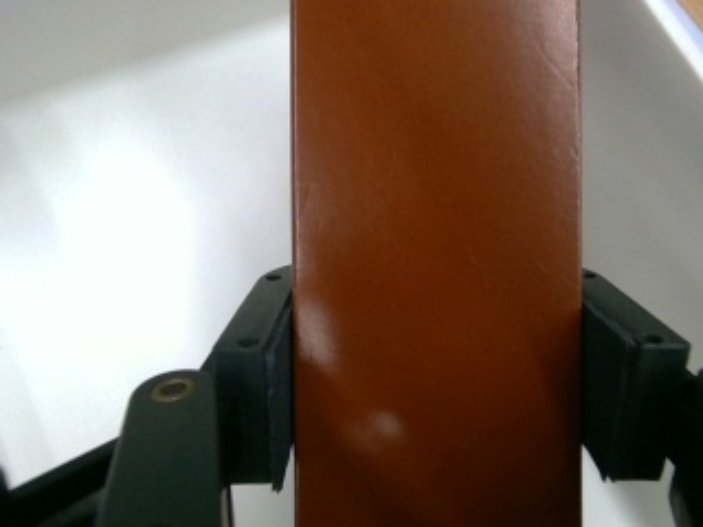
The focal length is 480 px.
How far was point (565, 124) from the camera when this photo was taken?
0.249 ft

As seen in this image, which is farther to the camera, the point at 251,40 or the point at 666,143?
the point at 251,40

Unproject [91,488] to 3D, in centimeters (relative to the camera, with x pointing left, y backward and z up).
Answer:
(3.4, -6.5, -3.0)

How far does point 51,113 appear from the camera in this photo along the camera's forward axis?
0.548ft

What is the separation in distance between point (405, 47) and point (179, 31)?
0.122 meters

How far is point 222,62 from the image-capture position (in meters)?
0.178

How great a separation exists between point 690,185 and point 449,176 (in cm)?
7.5

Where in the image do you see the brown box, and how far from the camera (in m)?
(436, 165), 0.077 m

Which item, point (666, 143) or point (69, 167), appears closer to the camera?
point (666, 143)

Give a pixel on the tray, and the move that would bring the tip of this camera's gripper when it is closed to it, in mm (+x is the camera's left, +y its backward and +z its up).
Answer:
(84, 220), offset (102, -48, 20)

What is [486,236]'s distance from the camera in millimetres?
77

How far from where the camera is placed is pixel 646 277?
0.135m

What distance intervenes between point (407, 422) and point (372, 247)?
30mm

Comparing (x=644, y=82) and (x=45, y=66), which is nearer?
(x=644, y=82)

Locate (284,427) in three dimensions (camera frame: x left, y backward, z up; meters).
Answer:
(0.011, -0.078, -0.026)

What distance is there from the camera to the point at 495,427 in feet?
0.259

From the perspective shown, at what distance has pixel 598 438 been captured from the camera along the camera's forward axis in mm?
74

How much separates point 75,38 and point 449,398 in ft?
0.516

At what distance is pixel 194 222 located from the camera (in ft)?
0.535
